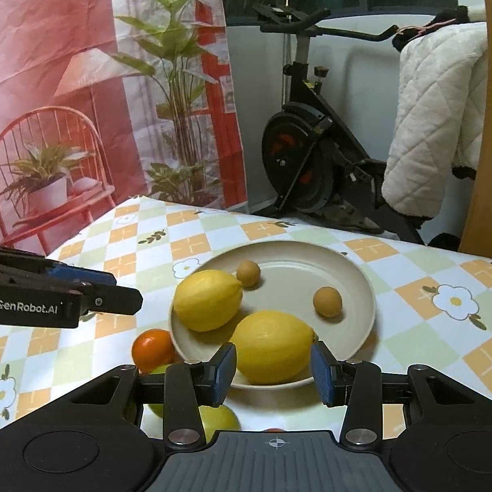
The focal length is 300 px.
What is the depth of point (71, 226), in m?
0.83
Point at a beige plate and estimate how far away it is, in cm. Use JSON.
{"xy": [294, 269], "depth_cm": 34.2}
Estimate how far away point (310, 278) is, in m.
0.33
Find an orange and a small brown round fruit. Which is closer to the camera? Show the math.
Orange: at (151, 351), depth ≈ 24.0 cm
Small brown round fruit: at (328, 304), depth ≈ 27.4 cm
Comparison: 24.0 < 27.4
Closer to the camera: orange
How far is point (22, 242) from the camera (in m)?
0.73
